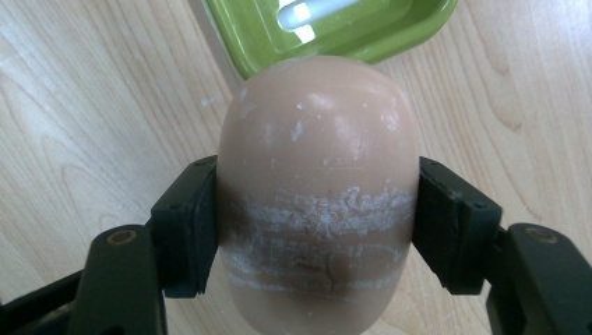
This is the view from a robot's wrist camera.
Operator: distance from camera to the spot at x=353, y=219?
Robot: 6.8 cm
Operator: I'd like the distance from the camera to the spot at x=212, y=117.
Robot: 14.7 cm
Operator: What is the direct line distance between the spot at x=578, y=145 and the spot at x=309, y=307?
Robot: 19.3 cm
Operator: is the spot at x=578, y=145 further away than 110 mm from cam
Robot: yes
